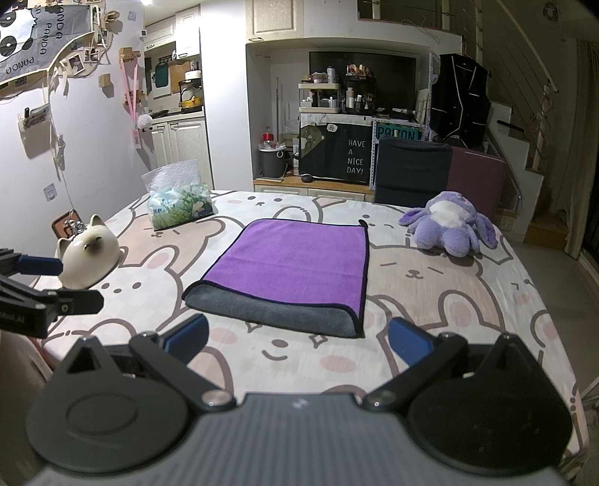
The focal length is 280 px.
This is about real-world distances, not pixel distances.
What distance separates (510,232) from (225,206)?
97.71 inches

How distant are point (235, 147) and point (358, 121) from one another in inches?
42.73

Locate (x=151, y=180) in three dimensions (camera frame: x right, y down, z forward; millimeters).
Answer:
(-392, -195, 648)

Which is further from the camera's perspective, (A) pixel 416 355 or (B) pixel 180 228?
(B) pixel 180 228

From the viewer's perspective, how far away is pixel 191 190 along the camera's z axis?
695 mm

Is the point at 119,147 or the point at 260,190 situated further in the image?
the point at 260,190

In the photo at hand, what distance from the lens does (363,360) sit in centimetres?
35.9

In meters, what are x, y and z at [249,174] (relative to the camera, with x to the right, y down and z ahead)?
(-0.448, -0.717, 2.426)

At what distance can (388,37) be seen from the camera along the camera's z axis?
147.4 centimetres

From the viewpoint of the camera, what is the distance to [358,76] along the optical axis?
1828 millimetres

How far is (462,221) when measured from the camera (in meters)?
0.567

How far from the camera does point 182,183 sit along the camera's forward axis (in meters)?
0.686

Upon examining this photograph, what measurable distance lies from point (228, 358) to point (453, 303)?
38.9 cm

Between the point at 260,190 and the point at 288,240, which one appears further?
the point at 260,190

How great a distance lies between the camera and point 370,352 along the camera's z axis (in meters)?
0.370

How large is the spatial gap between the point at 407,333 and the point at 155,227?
2.322 ft

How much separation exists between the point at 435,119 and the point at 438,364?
2172 millimetres

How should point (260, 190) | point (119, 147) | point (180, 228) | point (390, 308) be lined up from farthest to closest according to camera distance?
1. point (260, 190)
2. point (119, 147)
3. point (180, 228)
4. point (390, 308)

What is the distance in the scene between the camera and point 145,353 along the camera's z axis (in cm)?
7.3

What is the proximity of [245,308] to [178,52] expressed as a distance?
263.9 cm

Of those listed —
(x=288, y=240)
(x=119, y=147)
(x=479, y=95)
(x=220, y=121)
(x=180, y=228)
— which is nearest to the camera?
(x=288, y=240)

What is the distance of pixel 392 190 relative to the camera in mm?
1335

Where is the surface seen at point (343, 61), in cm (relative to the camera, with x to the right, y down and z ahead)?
(39.0, -171.1, 201.7)
